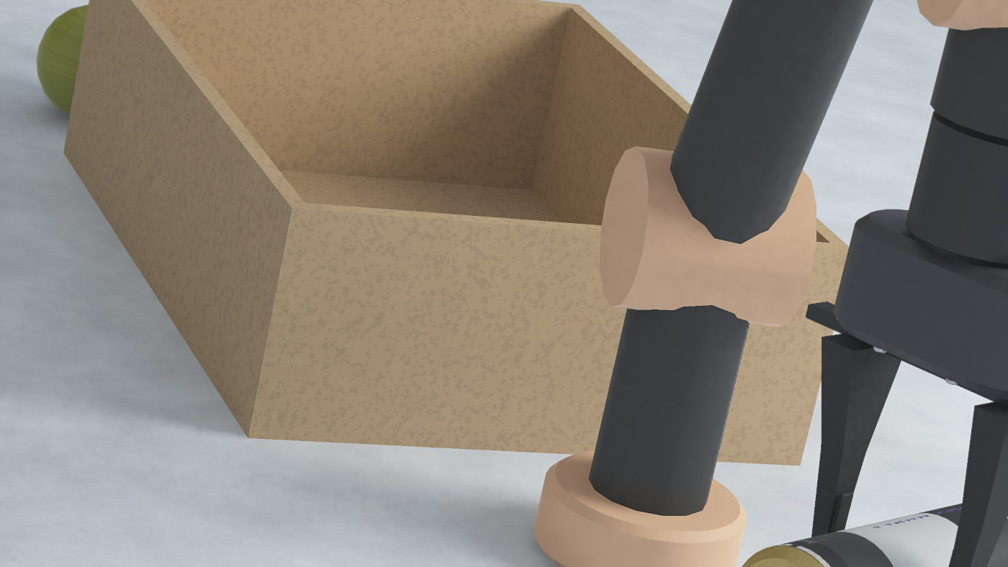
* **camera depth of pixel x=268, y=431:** 5.8 feet
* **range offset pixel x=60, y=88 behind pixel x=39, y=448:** 1.5 feet
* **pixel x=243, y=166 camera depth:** 5.9 feet
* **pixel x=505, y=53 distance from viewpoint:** 7.2 feet
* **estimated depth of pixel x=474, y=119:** 7.2 feet
